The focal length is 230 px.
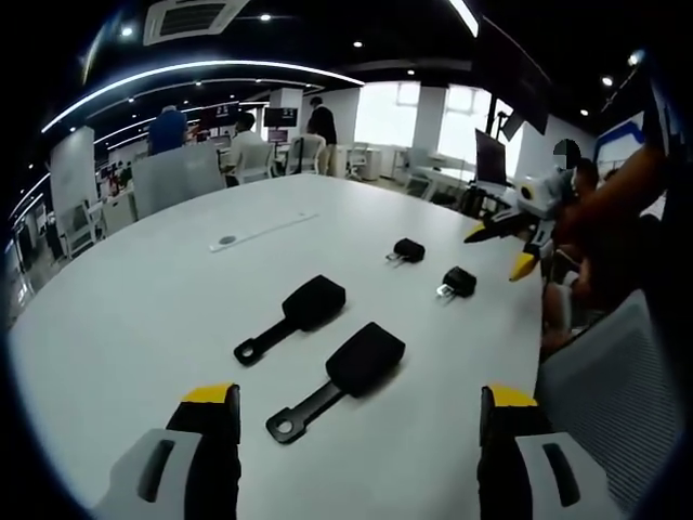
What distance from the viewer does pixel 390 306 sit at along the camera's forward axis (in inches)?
12.53

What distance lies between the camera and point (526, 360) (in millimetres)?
240

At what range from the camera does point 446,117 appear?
3563mm

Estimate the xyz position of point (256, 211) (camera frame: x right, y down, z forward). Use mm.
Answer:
(-289, -186, 592)

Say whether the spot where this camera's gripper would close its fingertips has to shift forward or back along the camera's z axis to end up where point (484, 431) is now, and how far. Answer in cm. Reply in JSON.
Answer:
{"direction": "back", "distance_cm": 4.8}

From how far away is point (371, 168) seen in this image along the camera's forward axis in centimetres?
461.3

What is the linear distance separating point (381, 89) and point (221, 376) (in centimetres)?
588.3

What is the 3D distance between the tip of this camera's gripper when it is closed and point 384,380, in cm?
12.0

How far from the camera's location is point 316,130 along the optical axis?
2873mm

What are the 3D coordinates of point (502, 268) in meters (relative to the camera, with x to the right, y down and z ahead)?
(0.330, -0.020, 0.446)

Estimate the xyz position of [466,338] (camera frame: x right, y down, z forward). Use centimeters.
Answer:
(14.5, 8.2, 27.4)

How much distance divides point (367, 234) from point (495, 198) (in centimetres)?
56.0

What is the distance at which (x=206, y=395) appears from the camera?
71mm

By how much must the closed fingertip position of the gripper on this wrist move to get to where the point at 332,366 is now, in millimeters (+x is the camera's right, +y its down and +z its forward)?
(-27, 27, 91)

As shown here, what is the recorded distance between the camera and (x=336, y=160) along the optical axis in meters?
3.597

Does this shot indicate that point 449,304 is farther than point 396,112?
No

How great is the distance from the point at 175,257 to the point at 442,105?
5057 millimetres

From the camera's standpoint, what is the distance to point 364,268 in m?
0.395

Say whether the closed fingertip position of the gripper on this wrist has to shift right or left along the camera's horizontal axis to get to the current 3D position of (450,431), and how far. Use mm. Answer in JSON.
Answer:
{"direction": "right", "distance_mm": 87}

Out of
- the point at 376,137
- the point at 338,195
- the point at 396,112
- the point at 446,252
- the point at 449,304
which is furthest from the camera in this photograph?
the point at 376,137

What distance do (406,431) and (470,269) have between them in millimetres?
349

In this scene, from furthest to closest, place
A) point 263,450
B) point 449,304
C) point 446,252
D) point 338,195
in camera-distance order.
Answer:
1. point 338,195
2. point 446,252
3. point 449,304
4. point 263,450

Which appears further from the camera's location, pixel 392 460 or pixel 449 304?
pixel 449 304

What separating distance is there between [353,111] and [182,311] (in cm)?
604.5

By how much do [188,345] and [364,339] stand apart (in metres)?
0.218

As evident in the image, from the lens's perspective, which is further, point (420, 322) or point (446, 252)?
point (446, 252)

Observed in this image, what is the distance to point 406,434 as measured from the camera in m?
0.172
